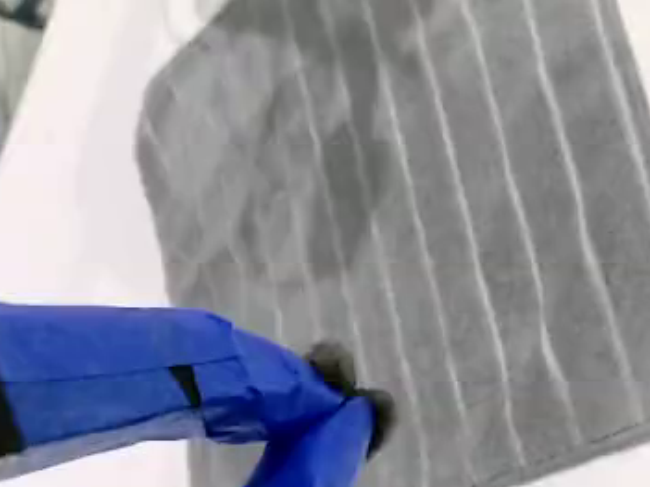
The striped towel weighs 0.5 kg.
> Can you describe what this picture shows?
A gripper with a blue covering and dark tips is over a grey towel with pale stripes, which lies on a white surface.
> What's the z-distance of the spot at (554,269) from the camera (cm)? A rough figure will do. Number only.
30
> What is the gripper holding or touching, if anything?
It seems to be touching the striped cloth.
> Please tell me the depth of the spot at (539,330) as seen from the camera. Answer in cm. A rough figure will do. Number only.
30
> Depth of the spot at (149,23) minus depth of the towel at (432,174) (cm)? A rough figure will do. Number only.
23
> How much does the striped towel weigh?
0.5 kg
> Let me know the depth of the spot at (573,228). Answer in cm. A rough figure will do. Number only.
30
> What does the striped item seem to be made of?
It seems to be made of soft fabric, like towelling.
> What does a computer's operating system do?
It manages the computer's hardware and lets other programs run.
